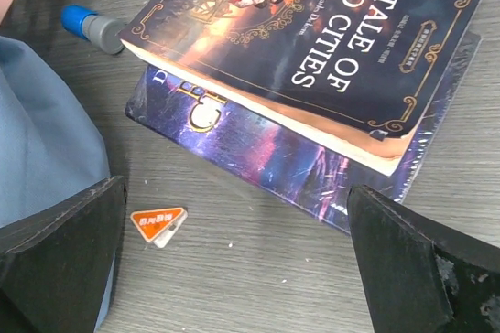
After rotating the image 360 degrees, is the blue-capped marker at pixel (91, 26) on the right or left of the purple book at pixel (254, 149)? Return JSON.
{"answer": "left"}
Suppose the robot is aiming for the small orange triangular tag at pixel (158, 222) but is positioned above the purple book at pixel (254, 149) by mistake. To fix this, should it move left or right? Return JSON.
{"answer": "left"}
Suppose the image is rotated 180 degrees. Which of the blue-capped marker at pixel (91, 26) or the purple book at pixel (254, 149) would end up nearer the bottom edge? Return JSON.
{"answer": "the blue-capped marker"}
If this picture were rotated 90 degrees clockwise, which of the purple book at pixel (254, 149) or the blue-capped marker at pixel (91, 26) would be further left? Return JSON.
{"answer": "the purple book"}
